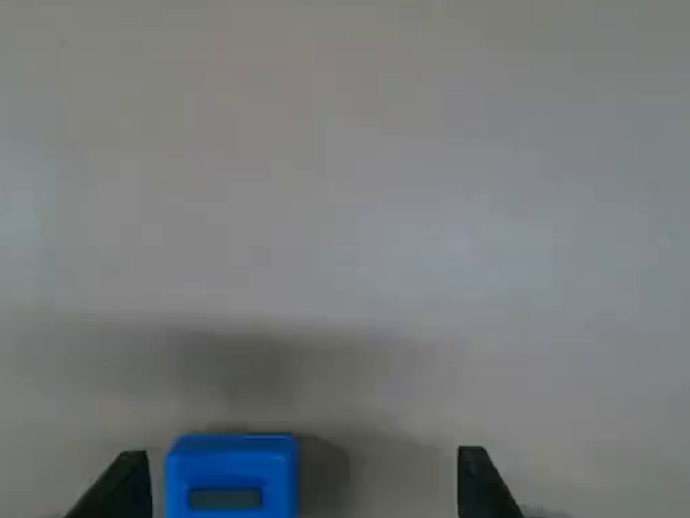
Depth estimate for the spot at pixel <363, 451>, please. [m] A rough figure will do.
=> 0.24 metres.
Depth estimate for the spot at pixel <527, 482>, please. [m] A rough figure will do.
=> 0.24 metres.
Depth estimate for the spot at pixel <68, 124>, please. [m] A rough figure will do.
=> 0.26 metres.
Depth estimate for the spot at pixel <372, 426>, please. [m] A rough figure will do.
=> 0.24 metres.
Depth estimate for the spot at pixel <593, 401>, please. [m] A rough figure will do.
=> 0.24 metres.
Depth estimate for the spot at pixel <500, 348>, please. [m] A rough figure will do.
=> 0.24 metres.
